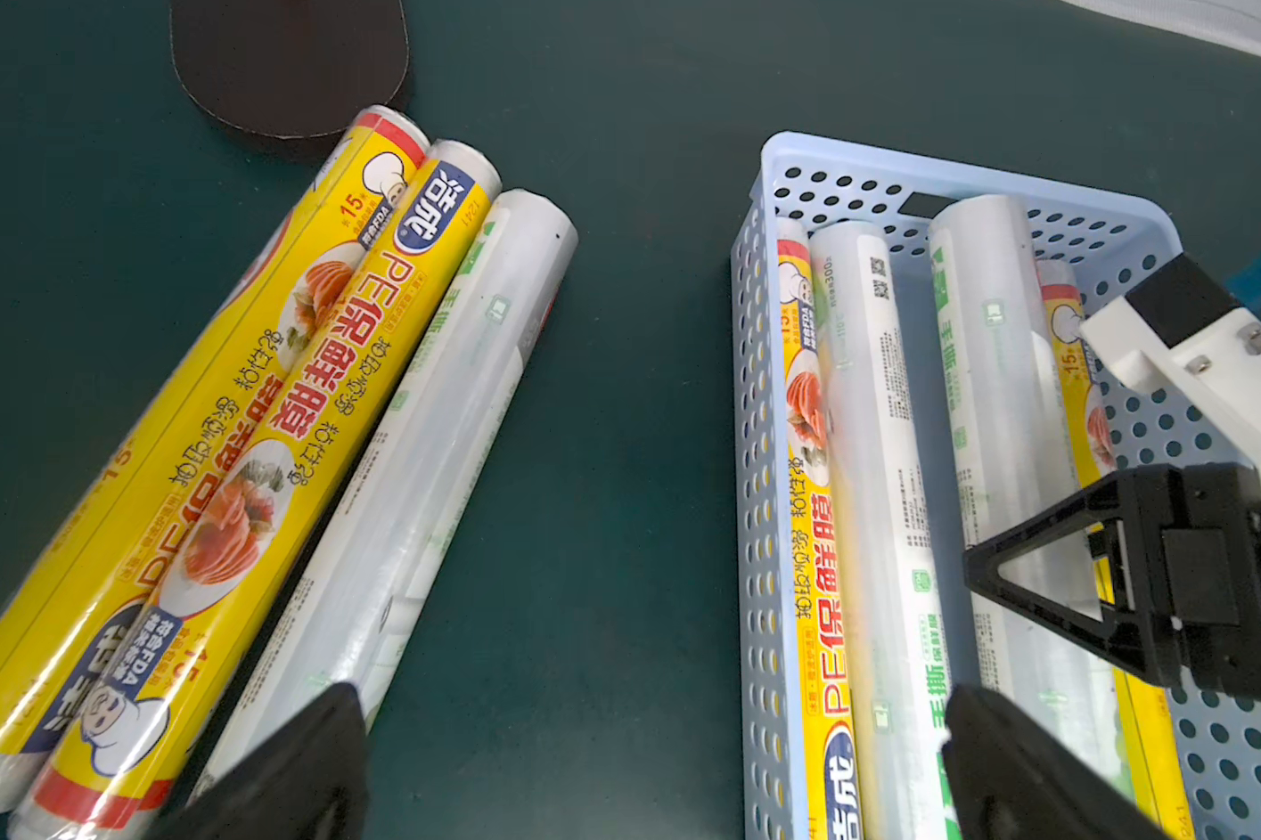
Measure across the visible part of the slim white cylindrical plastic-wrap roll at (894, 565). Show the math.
Physical size ≈ 4.3 cm
Edge pixels: (840, 571), (933, 561)
Size in pixels = √((933 − 840)² + (571 − 561)²) = 94 px
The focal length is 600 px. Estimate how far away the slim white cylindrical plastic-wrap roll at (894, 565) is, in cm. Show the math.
Distance = focal length × physical size ÷ size in pixels = 600 × 4.3 ÷ 94 = 27.4 cm
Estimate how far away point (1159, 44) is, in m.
0.559
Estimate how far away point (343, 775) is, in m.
0.089
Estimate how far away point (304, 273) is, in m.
0.276
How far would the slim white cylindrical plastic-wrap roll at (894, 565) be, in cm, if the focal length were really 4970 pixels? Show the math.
Distance = focal length × physical size ÷ size in pixels = 4970 × 4.3 ÷ 94 = 227.4 cm
